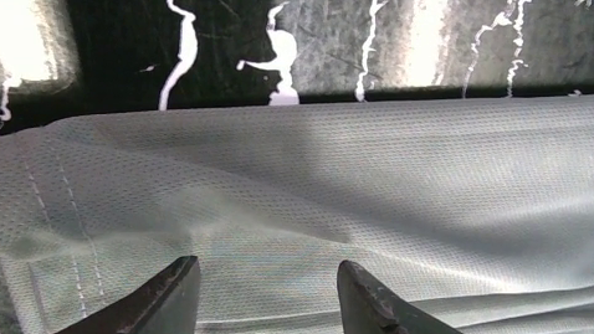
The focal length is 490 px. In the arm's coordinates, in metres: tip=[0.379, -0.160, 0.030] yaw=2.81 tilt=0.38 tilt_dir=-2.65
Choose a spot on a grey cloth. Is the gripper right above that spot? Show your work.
Grey cloth: at (472, 203)
Spot straight below the gripper: (260, 253)
Gap right in the picture: about 0.072 m
Gap up in the picture: about 0.011 m
Picture right, in the arm's axes = (cos(yaw), sin(yaw)) = (cos(2.81), sin(2.81)) = (-0.946, 0.326)
Picture up, in the arm's axes = (-sin(yaw), cos(yaw)) = (-0.326, -0.946)
Move = gap right * picture right + gap up * picture up = 0.072 * (-0.946, 0.326) + 0.011 * (-0.326, -0.946) = (-0.072, 0.013) m
New position = tip + move = (0.379, -0.160) + (-0.072, 0.013) = (0.307, -0.147) m
Length of the move = sqrt((-0.072)^2 + 0.013^2) = 0.073 m
Lined up (within 0.02 m)? 0.073 >= 0.02, so no
